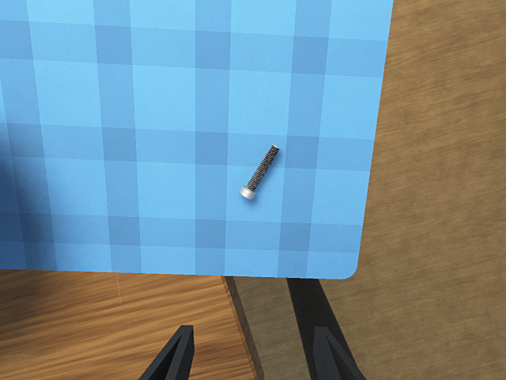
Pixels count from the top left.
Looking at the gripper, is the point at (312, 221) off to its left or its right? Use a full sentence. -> From the hand's current position, the point at (312, 221) is to the right.
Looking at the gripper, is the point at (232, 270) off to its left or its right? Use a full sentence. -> From the hand's current position, the point at (232, 270) is to the left.
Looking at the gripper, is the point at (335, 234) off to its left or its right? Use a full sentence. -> From the hand's current position, the point at (335, 234) is to the right.
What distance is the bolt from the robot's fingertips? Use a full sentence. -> The gap between the jaw tips and the bolt is about 8.8 cm.
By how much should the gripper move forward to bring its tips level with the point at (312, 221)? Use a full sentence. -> Moving straight along its axis, the tool tip reaches the level of the point at (312, 221) after 8.5 cm.
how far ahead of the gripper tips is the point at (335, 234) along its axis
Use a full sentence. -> In the gripper's forward direction, the gap from the tips to the point at (335, 234) measures 8.5 cm.
